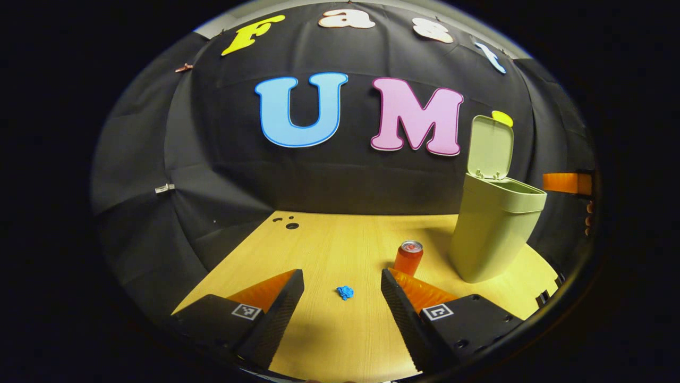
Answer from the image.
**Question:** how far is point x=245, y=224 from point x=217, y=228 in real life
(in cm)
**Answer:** 14.5 centimeters

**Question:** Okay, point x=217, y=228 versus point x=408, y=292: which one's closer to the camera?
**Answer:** point x=408, y=292

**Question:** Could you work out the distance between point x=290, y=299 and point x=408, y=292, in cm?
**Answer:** 8.9 centimeters

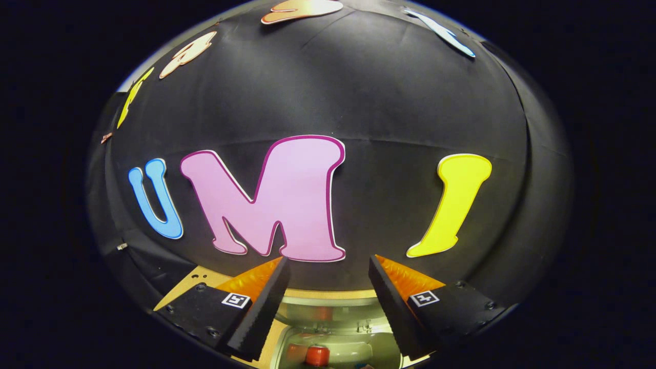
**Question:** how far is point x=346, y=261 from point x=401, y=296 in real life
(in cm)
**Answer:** 29.3 centimeters

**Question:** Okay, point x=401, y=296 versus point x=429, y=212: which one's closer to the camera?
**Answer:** point x=401, y=296

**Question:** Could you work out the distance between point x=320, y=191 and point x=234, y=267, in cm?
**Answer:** 43.4 centimeters

